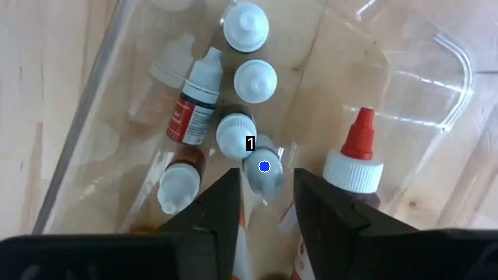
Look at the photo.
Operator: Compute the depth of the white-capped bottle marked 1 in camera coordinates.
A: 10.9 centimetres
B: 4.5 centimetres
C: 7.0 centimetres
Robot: A
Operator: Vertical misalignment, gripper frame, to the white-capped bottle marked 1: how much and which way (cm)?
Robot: 0.6 centimetres up.
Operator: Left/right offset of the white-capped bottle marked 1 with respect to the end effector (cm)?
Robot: 0.4 centimetres to the left.
